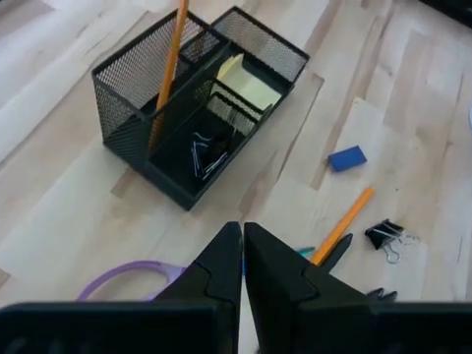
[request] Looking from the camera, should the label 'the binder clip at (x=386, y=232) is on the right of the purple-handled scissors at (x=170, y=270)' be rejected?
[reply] no
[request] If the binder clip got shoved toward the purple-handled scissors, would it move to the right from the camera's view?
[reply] no
